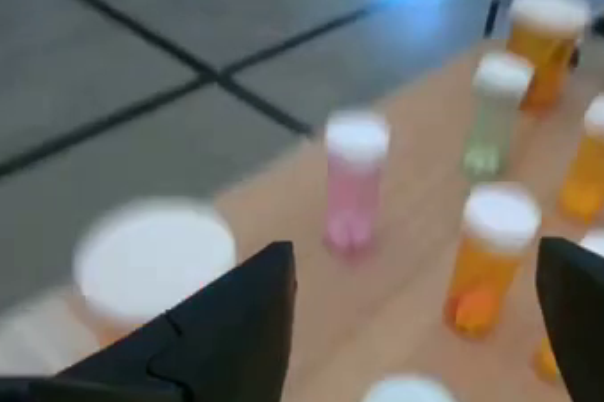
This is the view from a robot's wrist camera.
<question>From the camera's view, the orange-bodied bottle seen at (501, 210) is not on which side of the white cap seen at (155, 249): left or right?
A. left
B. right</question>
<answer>A</answer>
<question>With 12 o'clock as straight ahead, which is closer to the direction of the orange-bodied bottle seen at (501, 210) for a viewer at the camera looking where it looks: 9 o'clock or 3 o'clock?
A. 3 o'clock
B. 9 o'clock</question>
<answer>A</answer>
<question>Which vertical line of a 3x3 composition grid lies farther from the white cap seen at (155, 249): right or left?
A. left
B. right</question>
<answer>B</answer>
